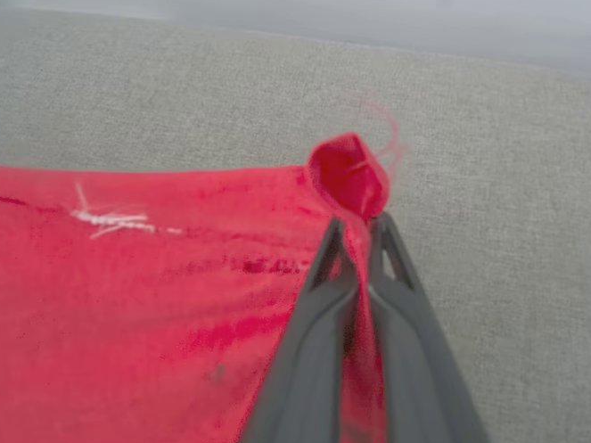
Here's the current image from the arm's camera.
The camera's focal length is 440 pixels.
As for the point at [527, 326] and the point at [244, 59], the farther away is the point at [244, 59].
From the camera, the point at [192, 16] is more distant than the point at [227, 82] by 24.6 centimeters.
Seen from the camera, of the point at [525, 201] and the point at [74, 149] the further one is the point at [74, 149].
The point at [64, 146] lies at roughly 31.1 centimeters from the camera.
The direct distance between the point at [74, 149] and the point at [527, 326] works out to 30.1 centimeters.
